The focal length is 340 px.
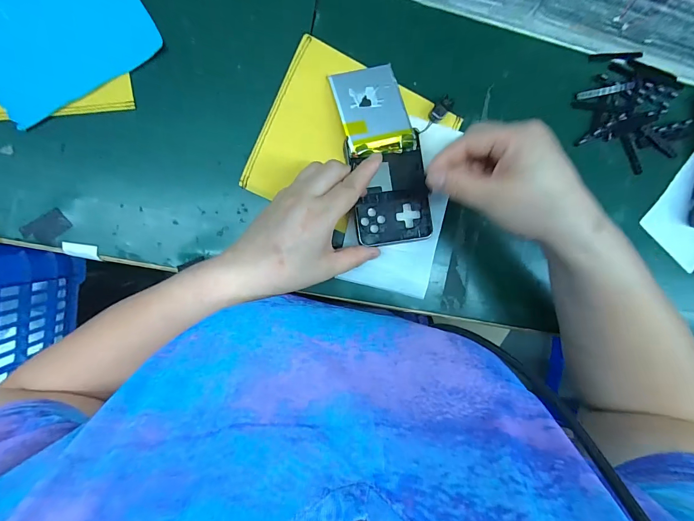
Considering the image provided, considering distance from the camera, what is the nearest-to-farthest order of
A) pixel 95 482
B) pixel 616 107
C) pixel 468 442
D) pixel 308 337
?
pixel 95 482 → pixel 468 442 → pixel 308 337 → pixel 616 107

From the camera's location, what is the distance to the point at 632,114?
0.361 metres

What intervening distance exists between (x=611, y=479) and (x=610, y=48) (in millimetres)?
413

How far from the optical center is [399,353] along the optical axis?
0.234 metres

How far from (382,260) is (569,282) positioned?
158 millimetres

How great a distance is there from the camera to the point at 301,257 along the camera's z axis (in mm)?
265

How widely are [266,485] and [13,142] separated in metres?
0.356

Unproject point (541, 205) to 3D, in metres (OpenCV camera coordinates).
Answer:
(0.134, -0.038, 0.231)

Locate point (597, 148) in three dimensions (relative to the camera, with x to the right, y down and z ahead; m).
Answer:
(0.265, -0.119, 0.356)

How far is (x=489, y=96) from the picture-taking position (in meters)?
0.342

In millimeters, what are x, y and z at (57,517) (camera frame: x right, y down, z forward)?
(-112, 100, 130)

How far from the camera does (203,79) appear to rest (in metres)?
0.310

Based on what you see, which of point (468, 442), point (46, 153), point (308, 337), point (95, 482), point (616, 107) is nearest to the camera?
point (95, 482)

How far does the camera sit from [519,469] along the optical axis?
0.173 m

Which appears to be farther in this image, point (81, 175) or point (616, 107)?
point (616, 107)

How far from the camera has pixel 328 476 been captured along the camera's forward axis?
15.7 centimetres

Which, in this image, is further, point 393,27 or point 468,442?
point 393,27

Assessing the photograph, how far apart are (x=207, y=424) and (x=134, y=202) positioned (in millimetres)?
228

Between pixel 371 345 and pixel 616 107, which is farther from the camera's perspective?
pixel 616 107

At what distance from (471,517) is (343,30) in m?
0.381

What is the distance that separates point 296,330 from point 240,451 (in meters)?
0.088

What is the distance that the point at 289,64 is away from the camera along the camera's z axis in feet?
1.023

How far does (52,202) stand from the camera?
0.300 meters
